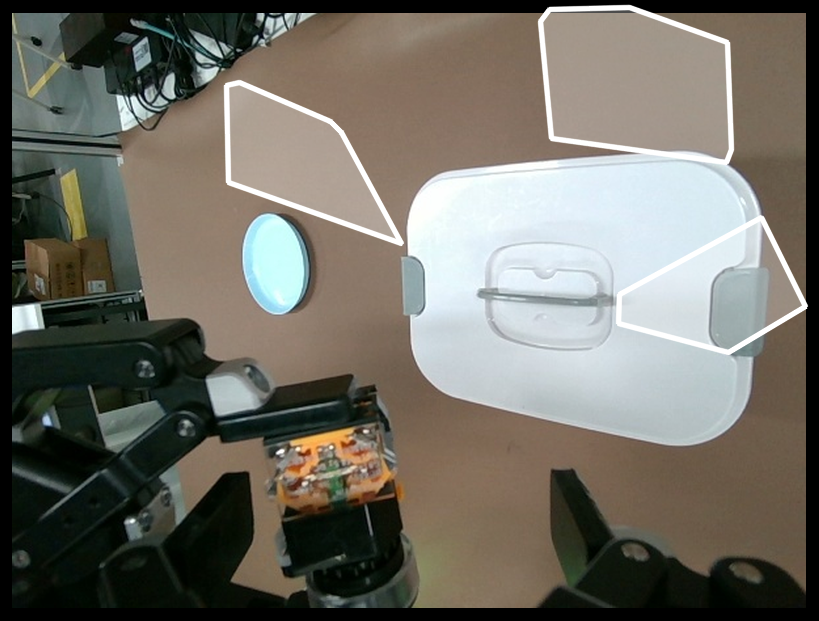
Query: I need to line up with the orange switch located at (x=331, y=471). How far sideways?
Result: left by 0.7 in
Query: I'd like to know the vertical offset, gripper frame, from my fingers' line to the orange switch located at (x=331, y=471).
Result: up by 0.7 in
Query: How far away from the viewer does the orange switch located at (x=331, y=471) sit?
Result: around 5.2 in
